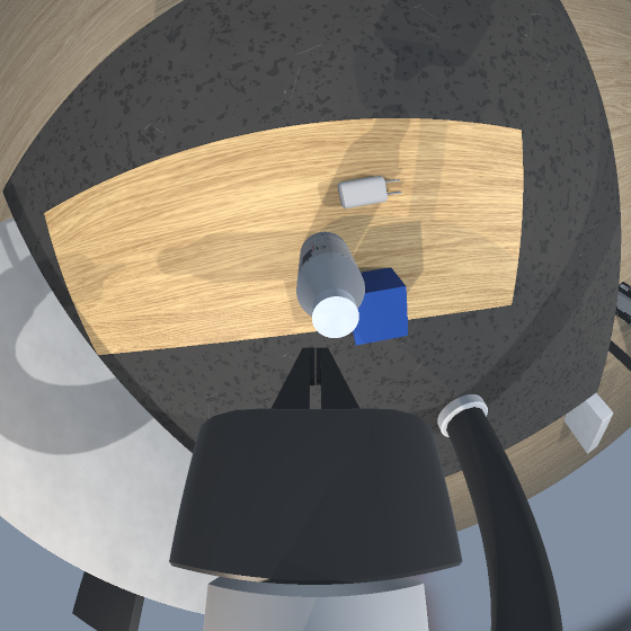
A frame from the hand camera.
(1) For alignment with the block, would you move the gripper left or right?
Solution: right
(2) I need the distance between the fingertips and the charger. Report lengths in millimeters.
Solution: 181
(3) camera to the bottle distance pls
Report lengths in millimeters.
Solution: 193
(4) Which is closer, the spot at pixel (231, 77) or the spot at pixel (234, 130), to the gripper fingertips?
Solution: spot at pixel (234, 130)
